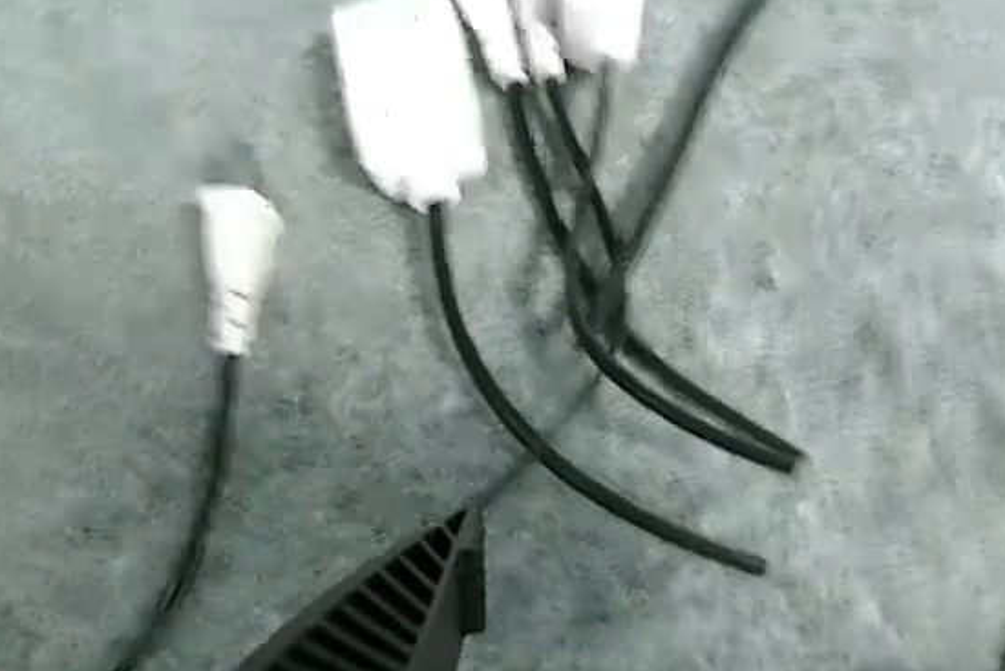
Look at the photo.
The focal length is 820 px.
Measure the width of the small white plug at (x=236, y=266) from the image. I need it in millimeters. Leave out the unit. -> 18
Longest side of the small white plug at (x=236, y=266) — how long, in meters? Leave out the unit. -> 0.036
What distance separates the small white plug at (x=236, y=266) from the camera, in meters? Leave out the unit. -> 0.197
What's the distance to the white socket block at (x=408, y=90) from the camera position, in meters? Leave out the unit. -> 0.199
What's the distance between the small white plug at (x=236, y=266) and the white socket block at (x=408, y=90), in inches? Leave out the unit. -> 2.3
